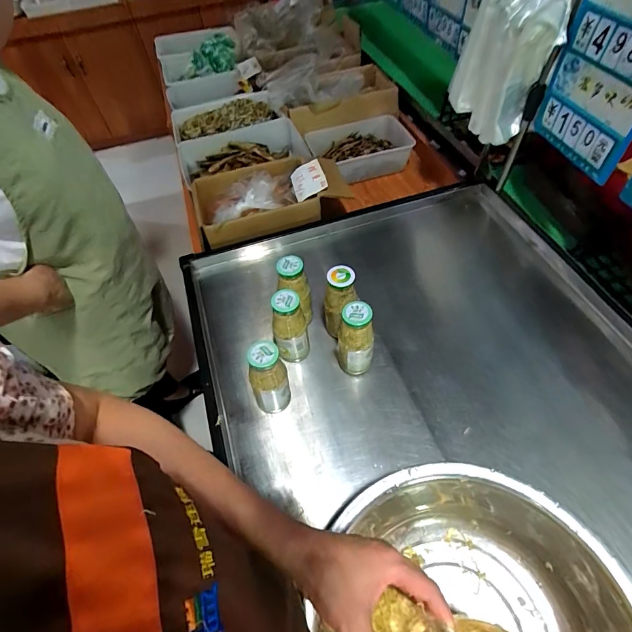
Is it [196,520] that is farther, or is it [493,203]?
[493,203]

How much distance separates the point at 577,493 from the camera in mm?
607

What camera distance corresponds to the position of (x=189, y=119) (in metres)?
1.284

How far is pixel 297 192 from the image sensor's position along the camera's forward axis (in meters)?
1.034

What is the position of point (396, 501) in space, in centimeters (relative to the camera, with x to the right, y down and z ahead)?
(11.3, 26.2, 54.4)

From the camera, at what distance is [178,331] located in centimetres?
163.5

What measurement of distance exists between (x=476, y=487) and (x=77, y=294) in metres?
0.737

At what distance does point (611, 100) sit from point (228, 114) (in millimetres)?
1025

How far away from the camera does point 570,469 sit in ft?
2.051

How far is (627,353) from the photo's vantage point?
72.8cm

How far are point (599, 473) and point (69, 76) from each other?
2511mm

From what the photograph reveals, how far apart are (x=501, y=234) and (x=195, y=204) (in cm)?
86.0

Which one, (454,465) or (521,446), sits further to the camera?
(521,446)

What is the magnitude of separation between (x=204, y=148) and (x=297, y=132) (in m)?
0.312

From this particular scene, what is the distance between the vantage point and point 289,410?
736 mm

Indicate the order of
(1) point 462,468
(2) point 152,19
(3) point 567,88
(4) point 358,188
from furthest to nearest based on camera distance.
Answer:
(2) point 152,19
(4) point 358,188
(3) point 567,88
(1) point 462,468

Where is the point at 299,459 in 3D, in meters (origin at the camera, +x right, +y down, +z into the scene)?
(-0.029, 0.253, 0.681)

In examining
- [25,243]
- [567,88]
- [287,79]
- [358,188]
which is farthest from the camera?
[358,188]

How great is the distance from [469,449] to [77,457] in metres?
0.627

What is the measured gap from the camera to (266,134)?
125.8 centimetres

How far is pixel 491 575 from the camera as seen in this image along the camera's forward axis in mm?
560

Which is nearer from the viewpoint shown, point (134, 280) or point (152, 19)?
point (134, 280)

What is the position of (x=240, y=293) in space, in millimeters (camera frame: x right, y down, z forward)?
(-179, -54, 913)
